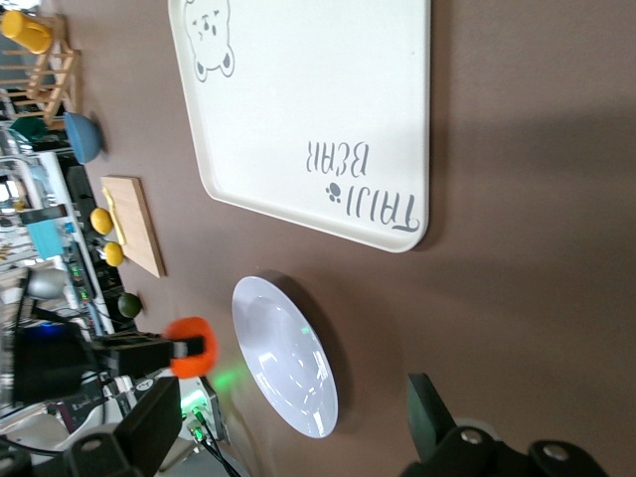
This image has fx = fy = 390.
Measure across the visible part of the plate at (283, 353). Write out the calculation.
Actual size ~ 21.6 cm
Edges: (245, 277), (325, 436)
Apparent size = sqrt((325 - 245)**2 + (436 - 277)**2) = 178 px
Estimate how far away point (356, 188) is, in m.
0.338
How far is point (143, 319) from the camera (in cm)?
133.5
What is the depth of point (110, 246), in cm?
119.1
